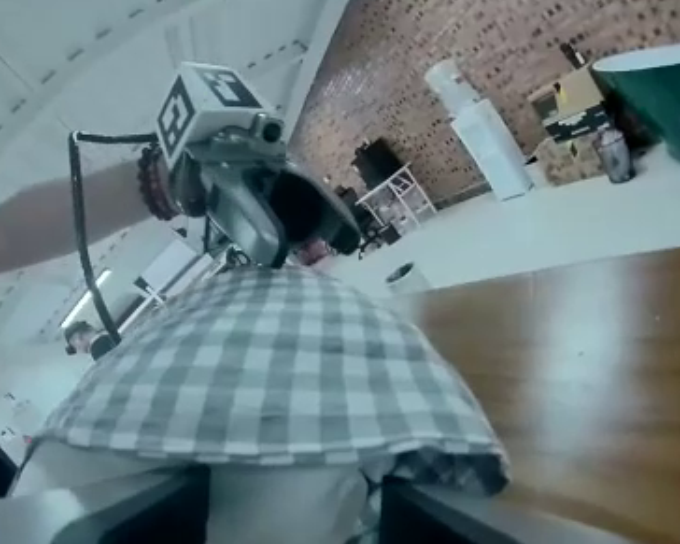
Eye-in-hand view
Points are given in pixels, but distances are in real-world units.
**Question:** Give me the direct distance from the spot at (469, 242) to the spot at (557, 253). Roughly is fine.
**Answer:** 0.9 meters.

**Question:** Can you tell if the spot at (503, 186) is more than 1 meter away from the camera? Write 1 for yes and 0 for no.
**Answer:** 1

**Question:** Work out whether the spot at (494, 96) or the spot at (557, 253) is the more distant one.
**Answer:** The spot at (494, 96).

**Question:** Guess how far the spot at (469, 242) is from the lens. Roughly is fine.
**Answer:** 2.3 meters.

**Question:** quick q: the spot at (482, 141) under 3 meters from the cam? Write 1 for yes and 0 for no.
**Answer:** 1

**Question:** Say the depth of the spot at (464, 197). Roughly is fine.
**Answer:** 3.3 meters.

